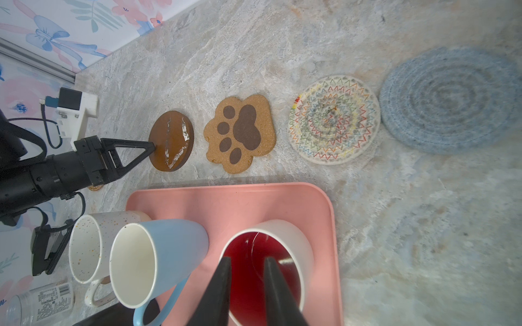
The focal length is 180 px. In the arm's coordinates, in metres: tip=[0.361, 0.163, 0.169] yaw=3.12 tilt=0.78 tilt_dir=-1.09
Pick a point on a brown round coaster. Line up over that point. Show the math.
Brown round coaster: at (171, 136)
Spot straight below the gripper: (289, 239)
Error right in the picture: about -0.235 m
Error up in the picture: about 0.145 m
Picture right, in the arm's axes = (cos(yaw), sin(yaw)) = (cos(3.12), sin(3.12)) = (-1.000, 0.022)
Picture up, in the arm's axes = (-sin(yaw), cos(yaw)) = (-0.022, -1.000)
Move = error right * picture right + error up * picture up = -0.235 * (-1.000, 0.022) + 0.145 * (-0.022, -1.000) = (0.232, -0.150) m
New position = tip + move = (0.361, 0.163) + (0.232, -0.150) = (0.593, 0.013) m
Length of the move = sqrt(0.232^2 + (-0.150)^2) = 0.276 m
Already lined up (within 0.02 m)? 0.276 >= 0.02, so no
